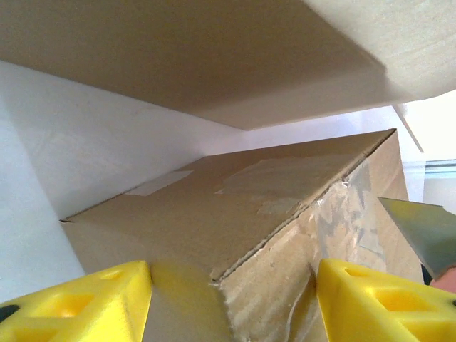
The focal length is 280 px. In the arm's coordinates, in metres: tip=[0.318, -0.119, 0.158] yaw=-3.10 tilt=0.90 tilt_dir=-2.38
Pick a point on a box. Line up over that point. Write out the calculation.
Box: at (236, 214)
Where the gripper would land: (233, 274)
Error right in the picture ≈ 0.001 m
Error up in the picture ≈ 0.020 m
Picture right, in the arm's axes = (cos(yaw), sin(yaw)) = (cos(-3.10), sin(-3.10)) = (-0.999, -0.042)
Picture up, in the arm's axes = (-sin(yaw), cos(yaw)) = (0.042, -0.999)
Move = error right × picture right + error up × picture up = 0.001 × (-0.999, -0.042) + 0.020 × (0.042, -0.999) = (0.000, -0.020) m
Target = tip + move = (0.318, -0.119) + (0.000, -0.020) = (0.318, -0.139) m
Length of the move = √(0.000² + (-0.020)²) = 0.02000 m
Lined up already (within 0.02 m)? 0.02000 ≥ 0.02, so no
